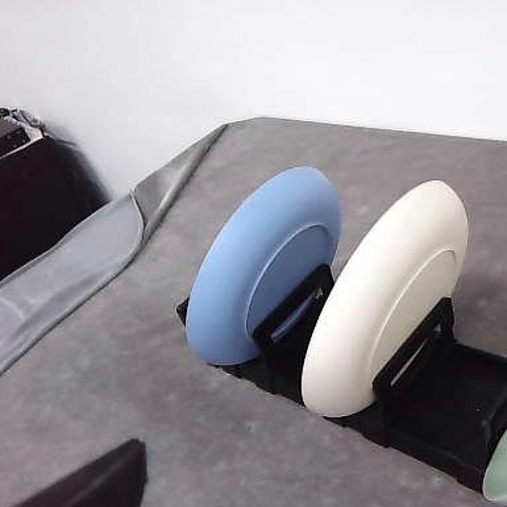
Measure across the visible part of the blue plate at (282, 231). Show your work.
True size ≈ 18.5 cm
Edges: (193, 349), (328, 180)
Apparent size = sqrt((328 - 193)^2 + (349 - 180)^2) = 216 px
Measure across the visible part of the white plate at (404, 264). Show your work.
True size ≈ 18.6 cm
Edges: (306, 404), (458, 197)
Apparent size = sqrt((458 - 306)^2 + (404 - 197)^2) = 257 px
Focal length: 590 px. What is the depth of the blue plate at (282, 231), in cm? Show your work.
Depth = focal length * true size / apparent size = 590 * 18.5 / 216 = 50.5 cm
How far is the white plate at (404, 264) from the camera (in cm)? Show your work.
Depth = focal length * true size / apparent size = 590 * 18.6 / 257 = 42.7 cm
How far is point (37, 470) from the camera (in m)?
0.571
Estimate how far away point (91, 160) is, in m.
1.698
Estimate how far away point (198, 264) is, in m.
0.774
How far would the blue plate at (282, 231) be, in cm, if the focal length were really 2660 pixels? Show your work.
Depth = focal length * true size / apparent size = 2660 * 18.5 / 216 = 227.8 cm
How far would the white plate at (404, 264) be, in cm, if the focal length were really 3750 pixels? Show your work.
Depth = focal length * true size / apparent size = 3750 * 18.6 / 257 = 271.4 cm
